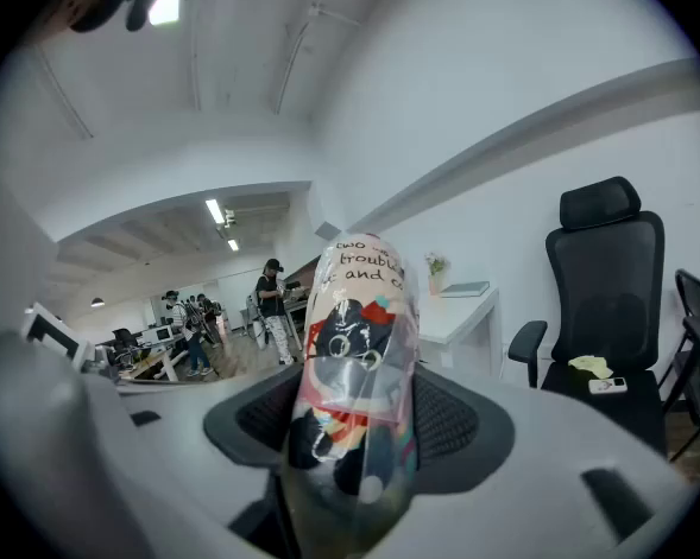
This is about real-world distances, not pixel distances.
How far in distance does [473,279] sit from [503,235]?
0.32 metres

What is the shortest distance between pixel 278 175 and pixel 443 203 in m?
1.58

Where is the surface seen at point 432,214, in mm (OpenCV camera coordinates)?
(549, -438, 1094)

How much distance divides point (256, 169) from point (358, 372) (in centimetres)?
206.7

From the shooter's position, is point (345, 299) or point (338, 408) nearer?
point (338, 408)

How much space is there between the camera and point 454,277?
1068 mm

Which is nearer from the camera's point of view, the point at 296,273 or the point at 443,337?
the point at 443,337

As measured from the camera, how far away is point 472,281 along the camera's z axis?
96.6cm

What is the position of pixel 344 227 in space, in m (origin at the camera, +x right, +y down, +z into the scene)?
(-0.062, -0.544, 1.810)

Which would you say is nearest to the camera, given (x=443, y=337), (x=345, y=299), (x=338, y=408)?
(x=338, y=408)

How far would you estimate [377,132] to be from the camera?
1.07 m

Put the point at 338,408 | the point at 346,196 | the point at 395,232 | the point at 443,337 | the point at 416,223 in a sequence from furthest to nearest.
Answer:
the point at 346,196 > the point at 395,232 > the point at 416,223 > the point at 443,337 > the point at 338,408

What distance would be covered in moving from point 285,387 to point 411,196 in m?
1.38

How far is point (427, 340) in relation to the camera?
0.61 meters

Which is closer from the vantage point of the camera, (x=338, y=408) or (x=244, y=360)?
(x=338, y=408)

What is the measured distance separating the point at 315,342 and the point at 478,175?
114.8cm

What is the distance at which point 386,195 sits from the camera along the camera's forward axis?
1194 mm

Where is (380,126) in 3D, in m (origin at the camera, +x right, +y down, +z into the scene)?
(0.217, -1.088, 1.024)

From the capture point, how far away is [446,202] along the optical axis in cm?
98.0

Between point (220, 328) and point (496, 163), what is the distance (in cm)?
674.8

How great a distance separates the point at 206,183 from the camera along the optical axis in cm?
127.4

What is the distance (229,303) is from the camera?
513.9 cm

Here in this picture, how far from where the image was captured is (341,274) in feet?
0.32
